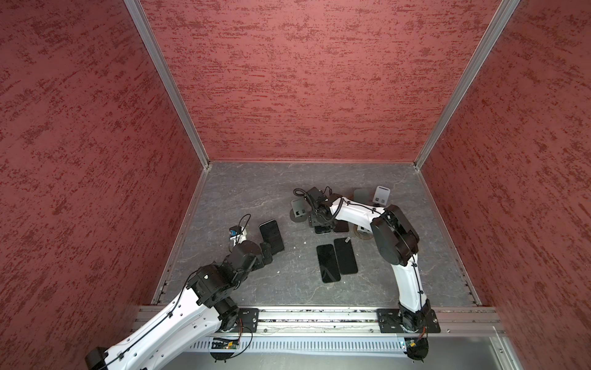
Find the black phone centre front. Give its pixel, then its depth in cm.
(345, 253), 90.3 cm
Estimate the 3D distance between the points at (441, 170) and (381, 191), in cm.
34.9
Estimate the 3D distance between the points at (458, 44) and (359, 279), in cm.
93.9
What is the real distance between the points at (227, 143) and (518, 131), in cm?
117.4
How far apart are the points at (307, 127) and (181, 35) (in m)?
0.597
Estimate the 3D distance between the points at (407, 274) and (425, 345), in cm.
34.1
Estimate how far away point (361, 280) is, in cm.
84.3
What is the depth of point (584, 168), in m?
0.536
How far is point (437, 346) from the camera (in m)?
0.724
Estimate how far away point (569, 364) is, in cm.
56.8
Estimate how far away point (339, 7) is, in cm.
71.5
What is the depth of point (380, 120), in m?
1.056
